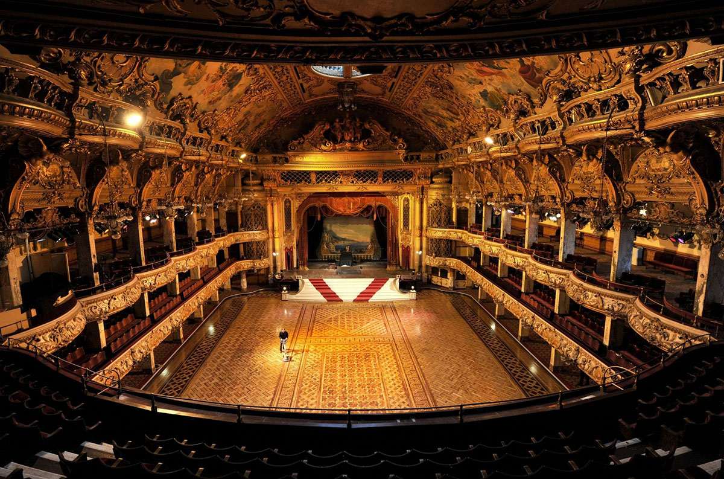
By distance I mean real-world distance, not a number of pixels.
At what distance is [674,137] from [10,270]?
548 inches

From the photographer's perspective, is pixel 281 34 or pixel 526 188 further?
pixel 526 188

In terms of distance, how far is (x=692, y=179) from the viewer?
6.81 meters

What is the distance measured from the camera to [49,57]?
5395 millimetres

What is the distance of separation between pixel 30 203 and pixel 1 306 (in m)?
2.33

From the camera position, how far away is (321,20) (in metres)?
2.21

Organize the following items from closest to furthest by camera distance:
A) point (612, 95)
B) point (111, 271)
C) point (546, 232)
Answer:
point (612, 95) < point (111, 271) < point (546, 232)

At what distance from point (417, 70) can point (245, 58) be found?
42.8 feet

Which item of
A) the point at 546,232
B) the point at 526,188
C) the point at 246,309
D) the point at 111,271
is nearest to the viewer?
the point at 111,271

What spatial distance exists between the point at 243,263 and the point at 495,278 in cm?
1380

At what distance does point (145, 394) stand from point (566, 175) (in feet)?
41.0

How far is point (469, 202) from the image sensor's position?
748 inches

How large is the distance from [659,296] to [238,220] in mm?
19373

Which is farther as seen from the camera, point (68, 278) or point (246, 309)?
point (246, 309)

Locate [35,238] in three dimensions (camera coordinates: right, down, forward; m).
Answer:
(-7.50, -0.03, 7.90)

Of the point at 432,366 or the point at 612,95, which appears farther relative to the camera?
the point at 432,366

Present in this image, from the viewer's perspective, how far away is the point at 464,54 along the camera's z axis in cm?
243

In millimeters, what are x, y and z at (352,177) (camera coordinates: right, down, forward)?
(-595, -3712, 20562)

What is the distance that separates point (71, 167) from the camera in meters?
8.73

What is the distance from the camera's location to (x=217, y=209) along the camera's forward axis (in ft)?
66.9

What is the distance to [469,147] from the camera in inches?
658

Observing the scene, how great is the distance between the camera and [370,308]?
17.6 meters

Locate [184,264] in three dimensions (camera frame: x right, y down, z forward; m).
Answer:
(-7.10, 1.02, 13.80)
